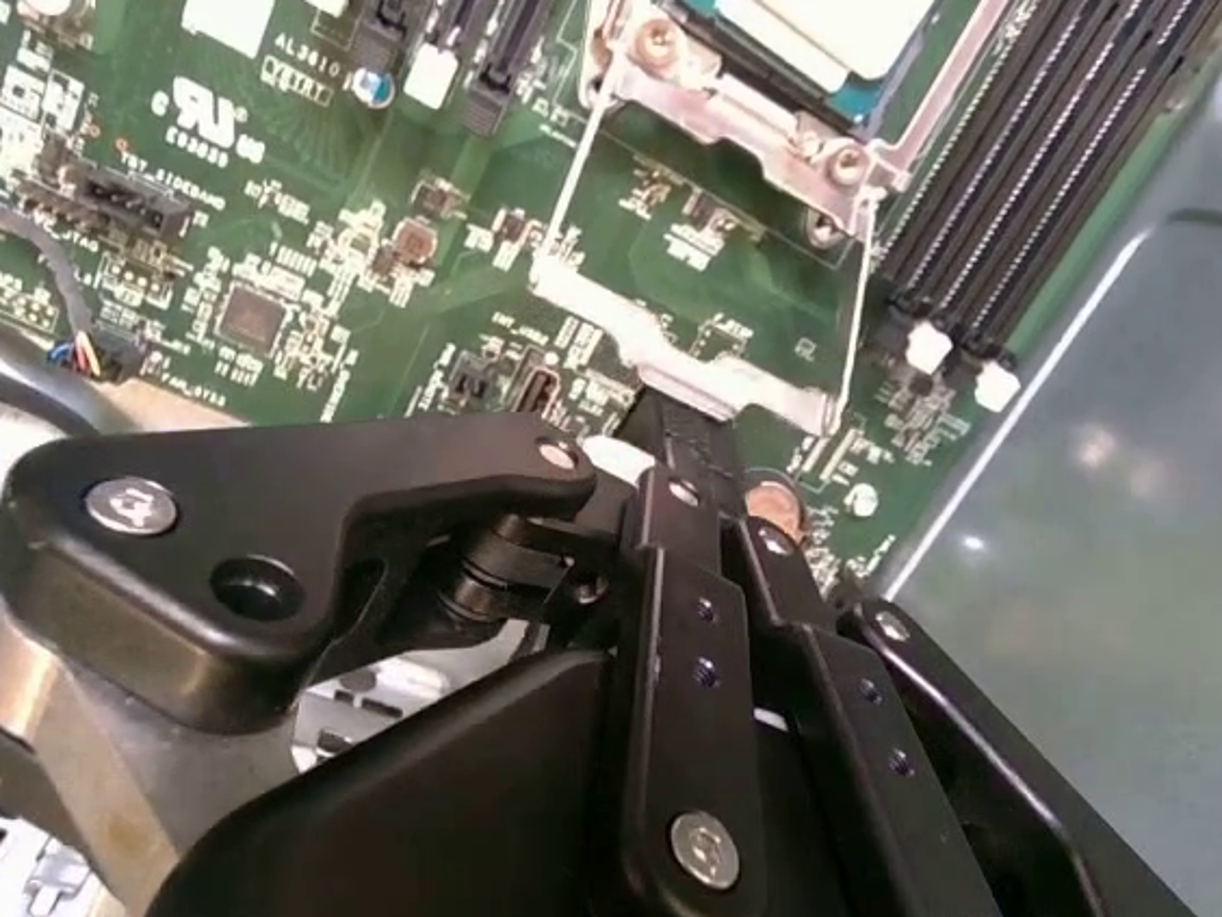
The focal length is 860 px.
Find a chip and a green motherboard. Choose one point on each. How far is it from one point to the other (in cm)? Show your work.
Chip: pixel (252, 319), depth ≈ 17.6 cm
Green motherboard: pixel (345, 276), depth ≈ 17.6 cm
Difference in the image plane ≈ 2.1 cm
Depth difference = 17.6 − 17.6 = 0.0 cm
Straight-line distance = √(difference in the image plane² + depth difference²) = √(2.1² + 0.0²) = 2.1 cm
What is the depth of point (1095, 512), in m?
0.175
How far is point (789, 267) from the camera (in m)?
0.191
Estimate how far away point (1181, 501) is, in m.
0.158
